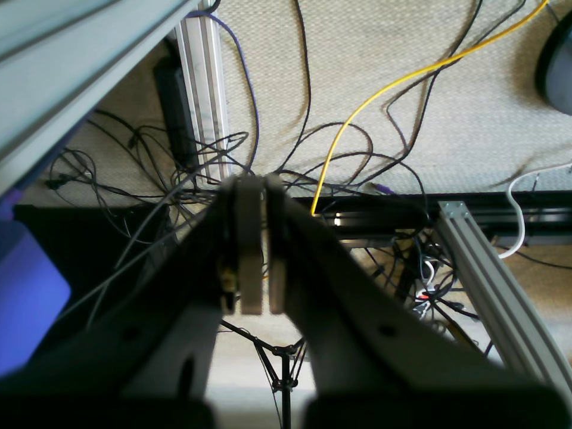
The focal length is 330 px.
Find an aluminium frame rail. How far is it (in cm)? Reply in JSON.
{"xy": [497, 297], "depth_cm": 55.1}
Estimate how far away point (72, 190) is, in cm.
81.3
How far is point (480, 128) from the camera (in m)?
0.638
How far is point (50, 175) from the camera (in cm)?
78.5
